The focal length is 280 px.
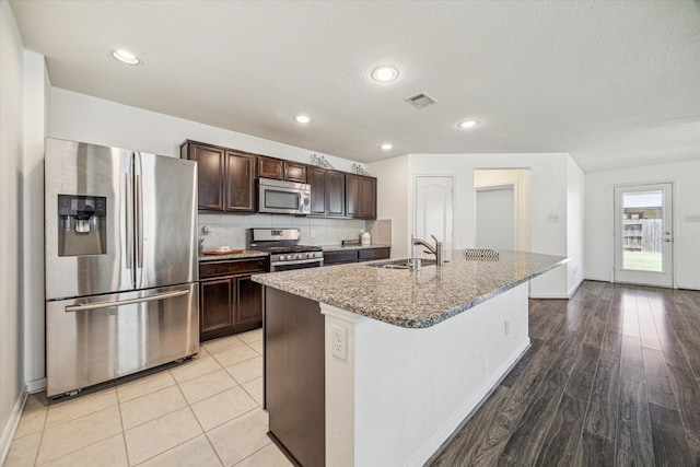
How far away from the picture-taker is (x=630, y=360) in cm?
243

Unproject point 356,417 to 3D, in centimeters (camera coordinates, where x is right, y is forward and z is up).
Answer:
(2, 101, -67)

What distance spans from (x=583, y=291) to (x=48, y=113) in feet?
24.8

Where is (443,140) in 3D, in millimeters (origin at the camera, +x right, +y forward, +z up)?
(1291, 3842, 1284)

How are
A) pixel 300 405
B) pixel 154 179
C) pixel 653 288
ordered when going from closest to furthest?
1. pixel 300 405
2. pixel 154 179
3. pixel 653 288

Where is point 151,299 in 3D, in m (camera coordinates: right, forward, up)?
(-1.52, 2.14, -0.50)

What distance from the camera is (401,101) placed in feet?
8.61

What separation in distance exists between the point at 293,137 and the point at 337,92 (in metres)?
1.35

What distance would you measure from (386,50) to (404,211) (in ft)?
9.55

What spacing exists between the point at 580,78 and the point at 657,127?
7.00 feet

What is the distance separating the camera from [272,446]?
1.48 meters

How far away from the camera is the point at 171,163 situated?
228 centimetres

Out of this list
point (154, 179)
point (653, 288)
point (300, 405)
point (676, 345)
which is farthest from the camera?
point (653, 288)

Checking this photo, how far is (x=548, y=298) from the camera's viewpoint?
14.8 ft

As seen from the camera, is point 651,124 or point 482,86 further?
point 651,124

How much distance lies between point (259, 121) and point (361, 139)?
1.33 m

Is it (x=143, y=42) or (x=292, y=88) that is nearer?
(x=143, y=42)

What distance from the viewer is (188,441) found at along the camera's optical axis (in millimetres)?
1525

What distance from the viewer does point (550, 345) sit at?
2738 mm

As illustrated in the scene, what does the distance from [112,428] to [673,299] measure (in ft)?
23.4

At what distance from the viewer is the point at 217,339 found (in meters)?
2.87

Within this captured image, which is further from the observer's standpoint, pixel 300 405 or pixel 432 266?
pixel 432 266

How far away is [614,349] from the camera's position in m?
2.64
